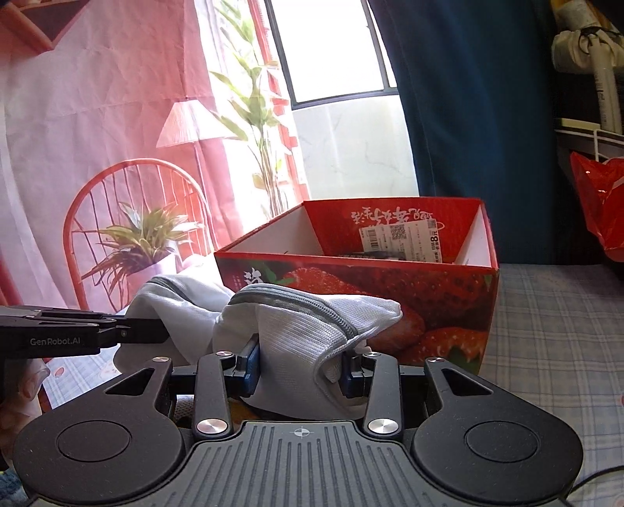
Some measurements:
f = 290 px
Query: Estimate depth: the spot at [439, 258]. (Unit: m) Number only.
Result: 0.418
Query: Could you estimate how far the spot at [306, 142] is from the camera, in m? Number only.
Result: 1.974
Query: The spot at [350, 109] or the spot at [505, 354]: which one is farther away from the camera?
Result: spot at [350, 109]
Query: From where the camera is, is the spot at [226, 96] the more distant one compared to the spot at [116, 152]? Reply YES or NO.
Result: YES
